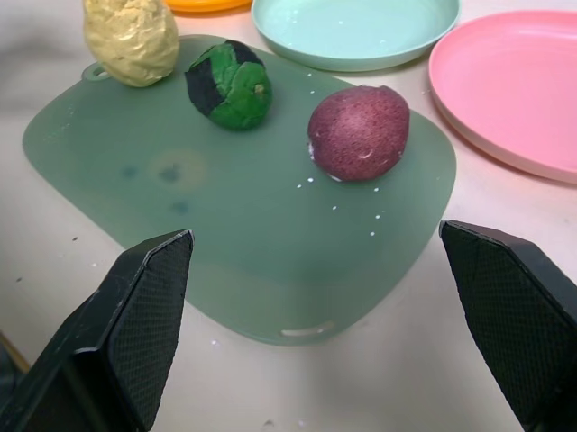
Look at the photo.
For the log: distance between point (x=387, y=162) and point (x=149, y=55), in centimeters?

20.0 cm.

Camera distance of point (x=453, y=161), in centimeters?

23.3 cm.

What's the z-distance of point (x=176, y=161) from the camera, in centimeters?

25.3 cm.

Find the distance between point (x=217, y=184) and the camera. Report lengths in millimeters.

238 mm.

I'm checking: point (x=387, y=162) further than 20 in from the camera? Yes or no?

No.

